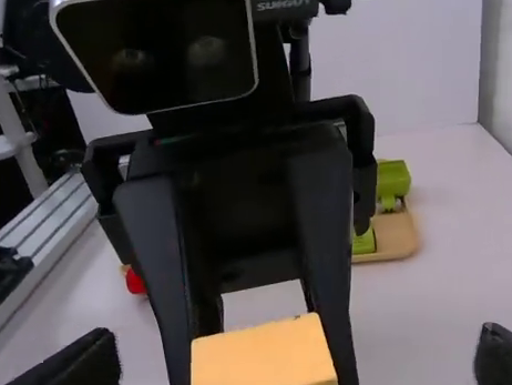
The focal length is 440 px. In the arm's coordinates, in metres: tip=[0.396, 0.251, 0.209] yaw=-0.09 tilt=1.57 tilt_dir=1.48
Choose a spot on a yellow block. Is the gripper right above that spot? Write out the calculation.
Yellow block: at (266, 378)
Where the gripper would land: (297, 360)
Gap right in the image ≈ -0.008 m
Gap up in the image ≈ -0.004 m
Image right, in the arm's axes = (cos(yaw), sin(yaw)) = (cos(-0.09), sin(-0.09)) = (0.996, -0.090)
Image up, in the arm's axes = (-sin(yaw), cos(yaw)) = (0.090, 0.996)
Move = gap right · image right + gap up · image up = -0.008 · (0.996, -0.090) + (-0.004) · (0.090, 0.996) = (-0.008, -0.003) m
Goal = tip + move = (0.396, 0.251) + (-0.008, -0.003) = (0.388, 0.248) m
Distance to move = √((-0.008)² + (-0.003)²) = 0.009 m
Lined up (within 0.02 m)? 0.009 < 0.02, so yes
